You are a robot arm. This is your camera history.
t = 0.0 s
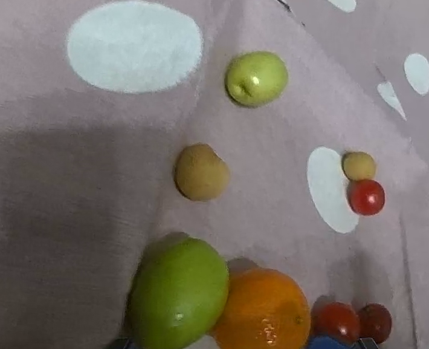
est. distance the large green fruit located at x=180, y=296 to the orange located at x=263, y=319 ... 3.8 cm
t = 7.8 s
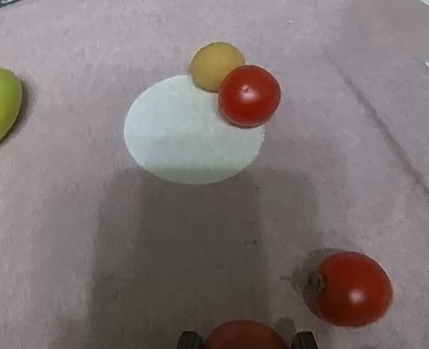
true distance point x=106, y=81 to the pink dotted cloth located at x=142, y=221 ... 8.8 cm
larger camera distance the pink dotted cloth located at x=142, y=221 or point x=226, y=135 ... Point x=226, y=135
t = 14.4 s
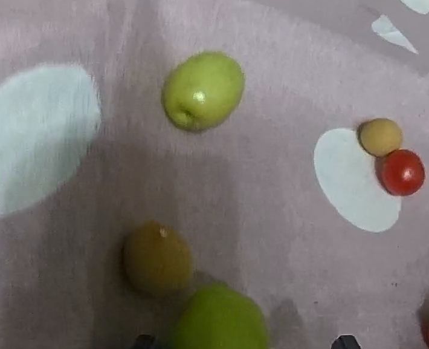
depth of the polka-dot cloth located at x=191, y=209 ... 16.4 cm
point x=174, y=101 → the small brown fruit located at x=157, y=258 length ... 7.6 cm
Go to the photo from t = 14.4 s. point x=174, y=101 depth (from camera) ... 16.9 cm
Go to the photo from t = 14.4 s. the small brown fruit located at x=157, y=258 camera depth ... 12.6 cm
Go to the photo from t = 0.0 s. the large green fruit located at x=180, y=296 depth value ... 13.0 cm
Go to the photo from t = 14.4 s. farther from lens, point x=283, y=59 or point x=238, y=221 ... Point x=283, y=59
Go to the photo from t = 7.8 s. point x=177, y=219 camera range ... 15.1 cm
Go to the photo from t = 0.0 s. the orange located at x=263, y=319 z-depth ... 14.3 cm
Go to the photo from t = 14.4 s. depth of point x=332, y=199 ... 19.8 cm
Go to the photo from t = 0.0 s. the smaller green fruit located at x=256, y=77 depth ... 22.0 cm
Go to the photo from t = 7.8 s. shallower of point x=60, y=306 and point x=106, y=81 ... Point x=60, y=306
